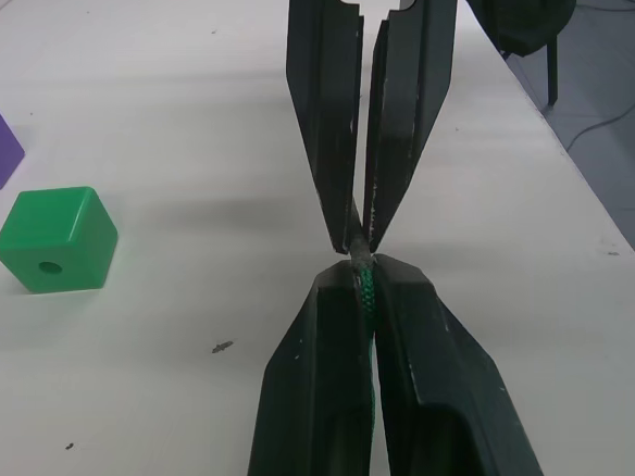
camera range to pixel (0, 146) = 21 centimeters
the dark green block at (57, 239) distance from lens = 15 centimeters
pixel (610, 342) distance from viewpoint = 15 centimeters
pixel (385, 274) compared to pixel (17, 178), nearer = Pixel (385, 274)
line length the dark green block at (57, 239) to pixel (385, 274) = 12 centimeters
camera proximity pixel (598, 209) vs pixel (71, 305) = Pixel (71, 305)
